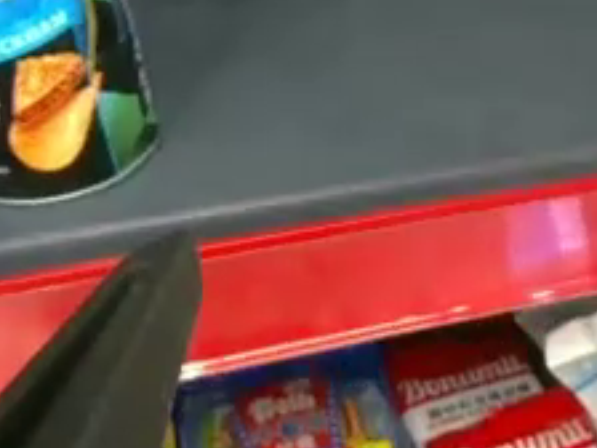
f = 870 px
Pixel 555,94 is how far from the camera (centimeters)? 30.1 centimeters
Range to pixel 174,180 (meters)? 0.279 meters
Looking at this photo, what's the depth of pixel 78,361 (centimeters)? 10.6 centimeters
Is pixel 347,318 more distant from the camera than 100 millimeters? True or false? true
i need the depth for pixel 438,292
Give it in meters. 0.266 meters
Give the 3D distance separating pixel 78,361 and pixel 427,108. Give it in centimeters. 21.3 centimeters
